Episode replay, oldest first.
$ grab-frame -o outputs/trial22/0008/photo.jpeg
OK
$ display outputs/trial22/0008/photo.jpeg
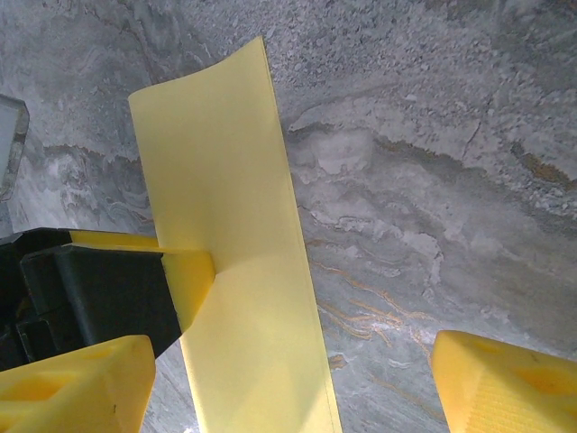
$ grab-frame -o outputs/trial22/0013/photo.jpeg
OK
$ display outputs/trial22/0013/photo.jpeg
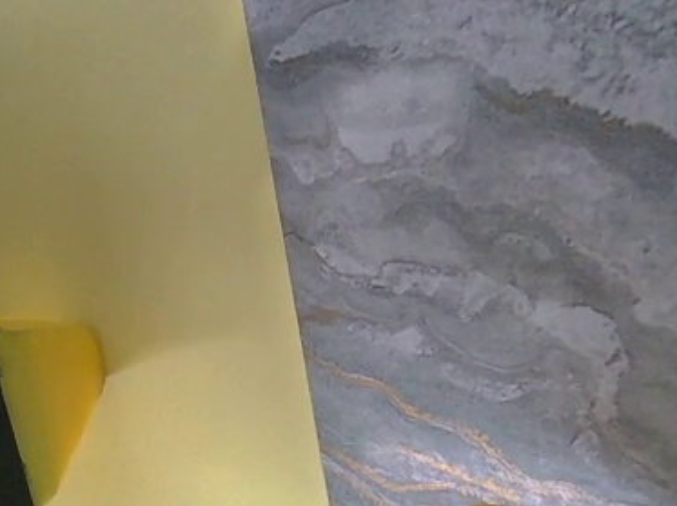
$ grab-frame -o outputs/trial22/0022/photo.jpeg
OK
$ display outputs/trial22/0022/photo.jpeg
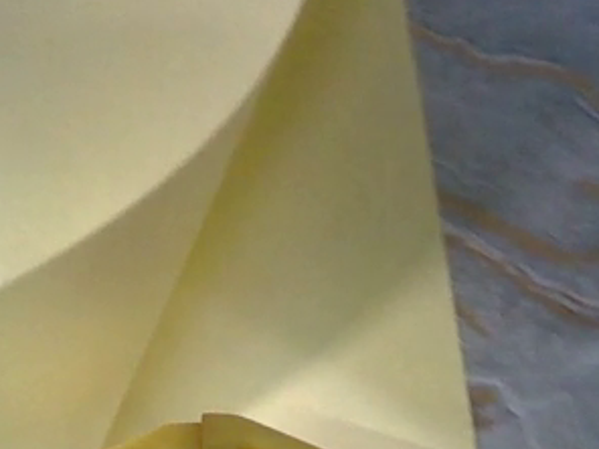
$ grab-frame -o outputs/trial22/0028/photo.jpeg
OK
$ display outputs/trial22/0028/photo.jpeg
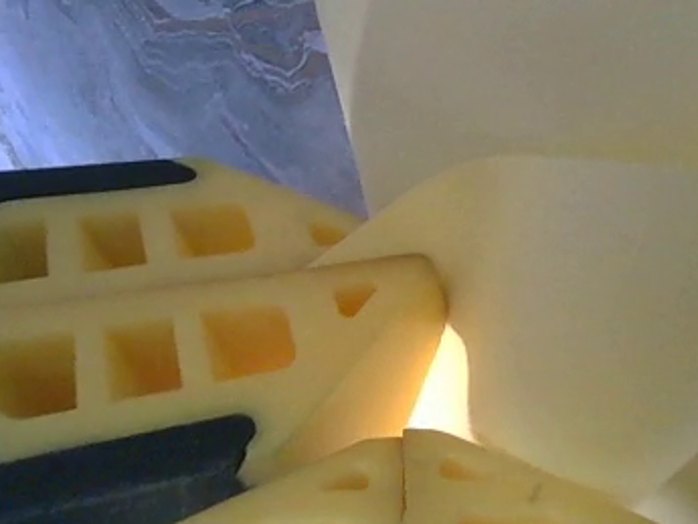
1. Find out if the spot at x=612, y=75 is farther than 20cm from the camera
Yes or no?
no
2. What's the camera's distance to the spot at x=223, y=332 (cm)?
Somewhere near 9.9cm.
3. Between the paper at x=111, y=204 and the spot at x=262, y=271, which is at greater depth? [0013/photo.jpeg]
It's the paper at x=111, y=204.
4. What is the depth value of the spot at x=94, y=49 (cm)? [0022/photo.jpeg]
Roughly 11.4cm from the viewpoint.
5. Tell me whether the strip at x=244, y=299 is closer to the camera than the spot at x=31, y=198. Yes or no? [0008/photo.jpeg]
yes
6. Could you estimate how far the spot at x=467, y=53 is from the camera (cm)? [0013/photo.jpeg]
The spot at x=467, y=53 sits about 10.8cm away.
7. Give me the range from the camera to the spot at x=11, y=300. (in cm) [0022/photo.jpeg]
It's roughly 10.2cm from the lens.
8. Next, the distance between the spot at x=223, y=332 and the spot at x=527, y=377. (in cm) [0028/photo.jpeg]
Looks like 3.9cm.
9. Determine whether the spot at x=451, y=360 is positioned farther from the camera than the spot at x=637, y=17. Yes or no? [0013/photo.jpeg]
yes
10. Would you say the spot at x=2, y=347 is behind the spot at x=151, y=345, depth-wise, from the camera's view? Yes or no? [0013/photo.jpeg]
no
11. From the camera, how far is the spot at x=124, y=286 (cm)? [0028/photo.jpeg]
Around 10.0cm.
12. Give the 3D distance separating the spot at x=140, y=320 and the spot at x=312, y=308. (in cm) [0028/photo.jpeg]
Just about 2.0cm.
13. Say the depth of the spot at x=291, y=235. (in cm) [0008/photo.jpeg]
It's roughly 15.4cm from the lens.
